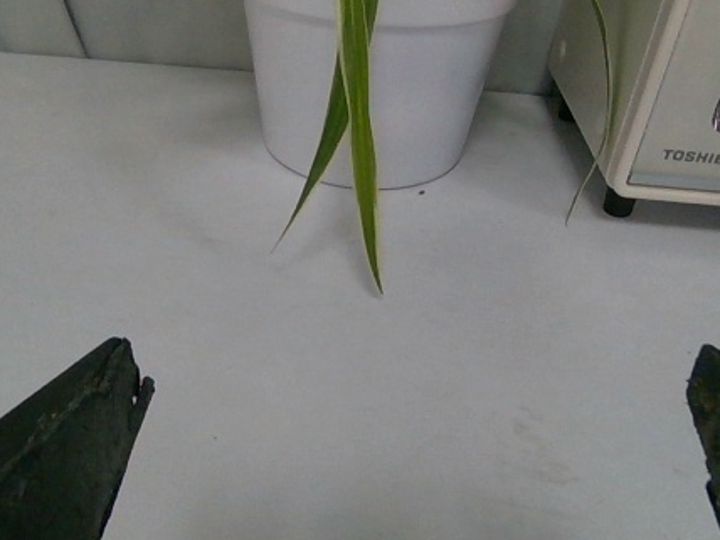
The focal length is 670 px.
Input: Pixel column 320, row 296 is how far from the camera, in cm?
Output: 33.3 cm
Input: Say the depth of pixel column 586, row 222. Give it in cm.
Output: 40.8 cm
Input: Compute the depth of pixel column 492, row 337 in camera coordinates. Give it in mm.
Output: 320 mm
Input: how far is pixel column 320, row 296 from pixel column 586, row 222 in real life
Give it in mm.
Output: 178 mm
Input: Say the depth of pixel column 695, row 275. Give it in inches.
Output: 14.6 in
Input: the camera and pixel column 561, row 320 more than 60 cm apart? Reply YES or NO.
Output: NO
